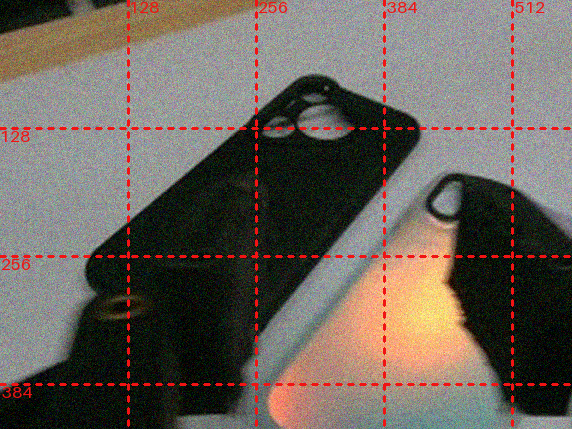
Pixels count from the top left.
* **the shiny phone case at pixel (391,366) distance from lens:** 19 cm
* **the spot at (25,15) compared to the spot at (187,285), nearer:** the spot at (187,285)
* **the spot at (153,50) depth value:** 34 cm
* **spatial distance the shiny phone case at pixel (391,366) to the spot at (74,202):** 16 cm
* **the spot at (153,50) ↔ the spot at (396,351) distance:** 24 cm
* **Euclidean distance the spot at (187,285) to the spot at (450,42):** 31 cm
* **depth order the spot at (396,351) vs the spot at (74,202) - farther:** the spot at (74,202)
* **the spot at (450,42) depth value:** 34 cm
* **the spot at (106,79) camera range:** 32 cm
